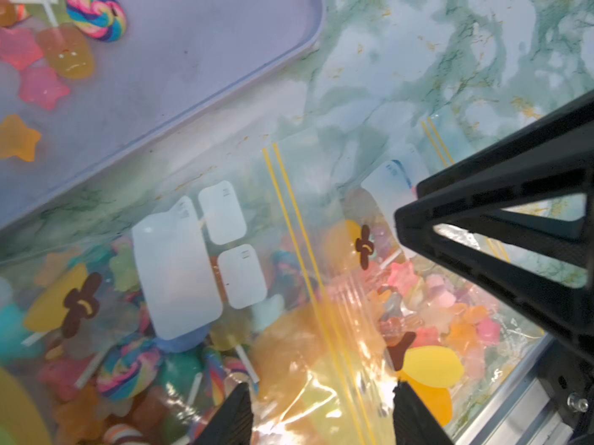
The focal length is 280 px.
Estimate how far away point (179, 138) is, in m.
0.169
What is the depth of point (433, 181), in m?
0.123
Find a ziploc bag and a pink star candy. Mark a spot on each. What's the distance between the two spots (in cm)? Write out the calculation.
Ziploc bag: at (82, 350), depth ≈ 12.0 cm
Pink star candy: at (43, 88), depth ≈ 15.0 cm
Gap across the image ≈ 12.7 cm
Depth gap = 15.0 − 12.0 = 3.0 cm
Distance = √(gap across the image² + depth gap²) = √(12.7² + 3.0²) = 13.0 cm
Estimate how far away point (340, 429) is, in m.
0.146
